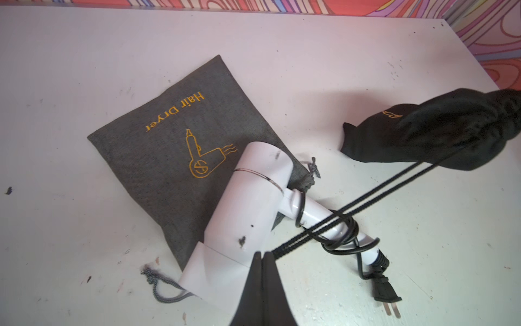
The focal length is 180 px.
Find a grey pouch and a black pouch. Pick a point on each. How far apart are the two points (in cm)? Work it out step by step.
Grey pouch: at (171, 148), depth ~ 22.4 cm
Black pouch: at (400, 132), depth ~ 23.6 cm
Offset in the image plane ~ 29.2 cm
Depth offset = 23.6 - 22.4 = 1.2 cm
Total distance = sqrt(offset in the image plane**2 + depth offset**2) = sqrt(29.2**2 + 1.2**2) = 29.2 cm
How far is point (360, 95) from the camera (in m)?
0.362
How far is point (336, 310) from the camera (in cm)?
22.3
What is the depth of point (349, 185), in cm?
28.8
